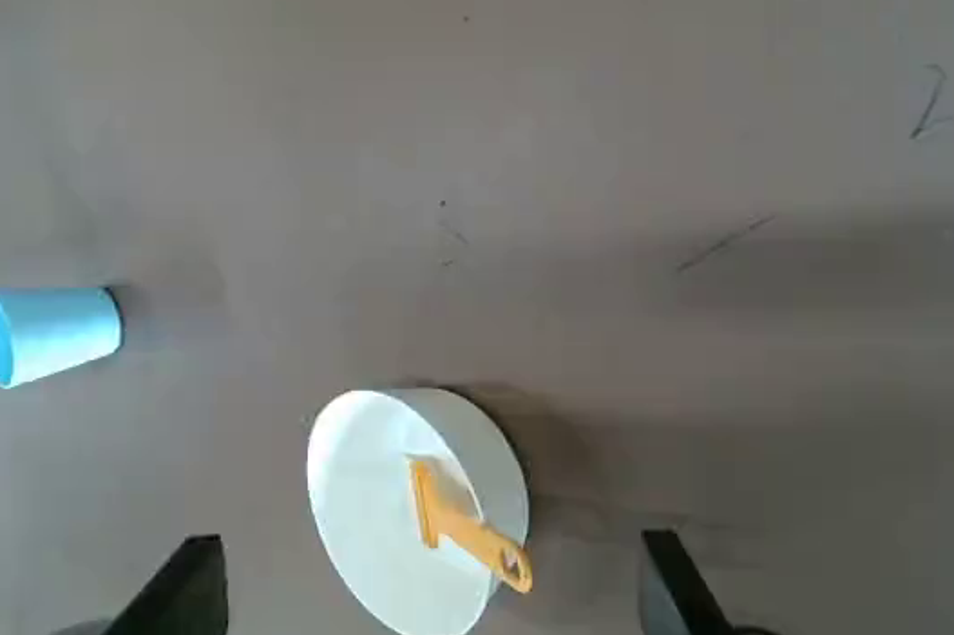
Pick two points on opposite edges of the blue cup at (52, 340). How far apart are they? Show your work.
Actual size ≈ 6.3 cm
Edge pixels: (40, 290), (60, 369)
Apparent size = √((60 − 40)² + (369 − 290)²) = 81 px
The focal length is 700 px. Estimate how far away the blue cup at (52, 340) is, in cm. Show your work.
Depth = focal length × actual size / apparent size = 700 × 6.3 / 81 = 54.4 cm
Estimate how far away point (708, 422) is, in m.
0.262
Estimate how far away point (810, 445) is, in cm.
23.9
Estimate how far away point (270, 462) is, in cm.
46.4
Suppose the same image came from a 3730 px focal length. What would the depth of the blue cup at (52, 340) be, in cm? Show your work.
Depth = focal length × actual size / apparent size = 3730 × 6.3 / 81 = 290.1 cm
